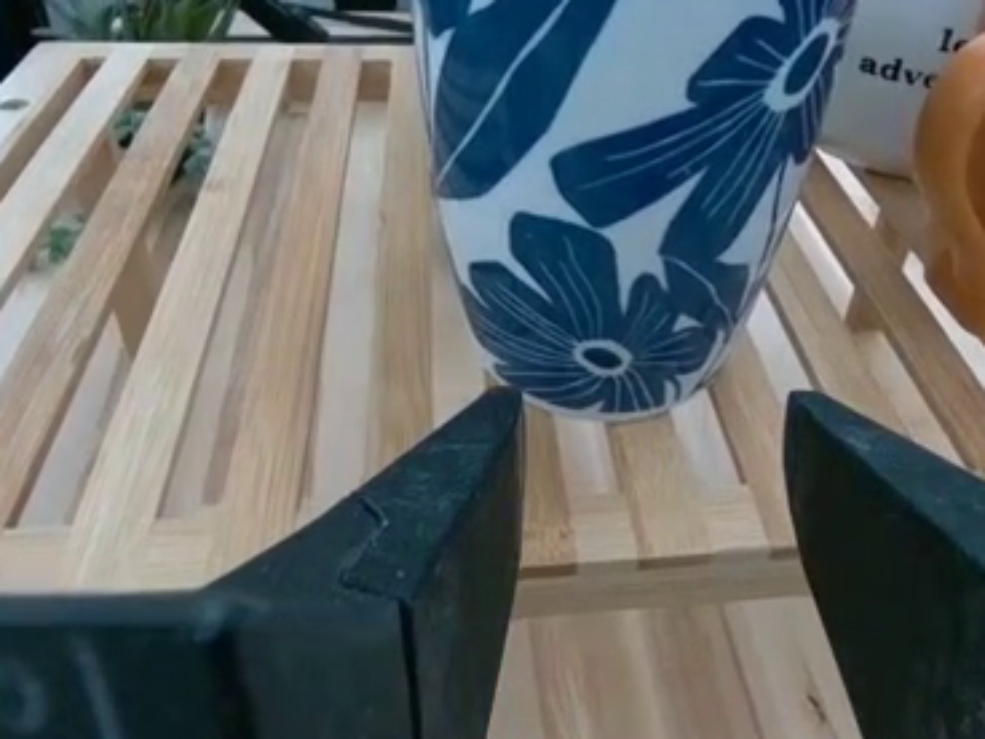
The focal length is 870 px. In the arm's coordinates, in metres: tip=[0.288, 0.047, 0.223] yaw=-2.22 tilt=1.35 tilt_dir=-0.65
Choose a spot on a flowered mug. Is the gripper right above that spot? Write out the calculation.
Flowered mug: at (630, 111)
Going straight down, the gripper lands at: (609, 728)
Offset right in the image ≈ 0.000 m
Offset up in the image ≈ 0.053 m
Image right, in the arm's axes = (cos(yaw), sin(yaw)) = (cos(-2.22), sin(-2.22)) = (-0.605, -0.797)
Image up, in the arm's axes = (-sin(yaw), cos(yaw)) = (0.797, -0.605)
Move = offset right × image right + offset up × image up = 0.000 × (-0.605, -0.797) + 0.053 × (0.797, -0.605) = (0.042, -0.032) m
New position = tip + move = (0.288, 0.047) + (0.042, -0.032) = (0.330, 0.015) m
Distance to move = √(0.042² + (-0.032)²) = 0.053 m
Lined up (within 0.02 m)? 0.053 ≥ 0.02, so no
